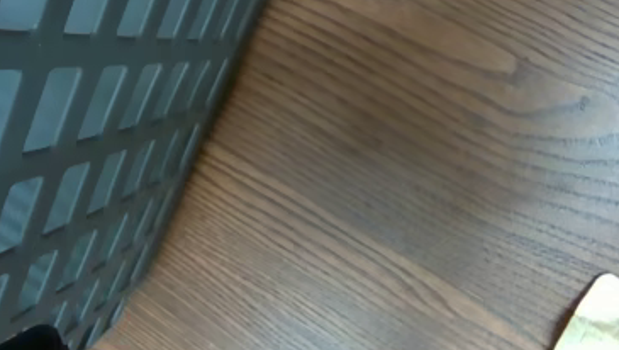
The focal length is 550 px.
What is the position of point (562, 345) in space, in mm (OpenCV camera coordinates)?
(135, 91, 286)

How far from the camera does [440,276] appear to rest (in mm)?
302

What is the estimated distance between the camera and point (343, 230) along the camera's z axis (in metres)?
0.315

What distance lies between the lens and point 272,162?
32.2 centimetres

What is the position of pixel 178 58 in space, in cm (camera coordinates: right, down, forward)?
(-5.1, -4.6, 21.9)

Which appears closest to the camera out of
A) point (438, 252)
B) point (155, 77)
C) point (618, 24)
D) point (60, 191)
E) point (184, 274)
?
point (60, 191)

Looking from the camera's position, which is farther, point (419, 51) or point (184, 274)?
point (184, 274)

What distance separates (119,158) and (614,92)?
0.228 meters

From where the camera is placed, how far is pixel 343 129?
30.5 cm

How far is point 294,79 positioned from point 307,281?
0.118 meters

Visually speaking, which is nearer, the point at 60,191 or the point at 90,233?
the point at 60,191

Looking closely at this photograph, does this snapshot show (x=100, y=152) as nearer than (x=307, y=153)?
Yes

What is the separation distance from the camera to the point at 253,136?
0.323 m

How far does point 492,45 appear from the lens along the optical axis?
272 mm

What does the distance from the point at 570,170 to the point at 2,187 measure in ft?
0.803

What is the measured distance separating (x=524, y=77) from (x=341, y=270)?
14.7 centimetres

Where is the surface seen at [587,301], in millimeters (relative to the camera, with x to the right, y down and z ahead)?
(145, 66, 277)

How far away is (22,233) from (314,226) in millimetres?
170

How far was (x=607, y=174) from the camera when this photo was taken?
10.45 inches

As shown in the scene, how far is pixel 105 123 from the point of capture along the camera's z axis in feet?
0.631

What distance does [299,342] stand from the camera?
337mm

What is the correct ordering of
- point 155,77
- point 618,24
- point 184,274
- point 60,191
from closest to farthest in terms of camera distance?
point 60,191
point 155,77
point 618,24
point 184,274

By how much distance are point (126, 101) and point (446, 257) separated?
0.187m
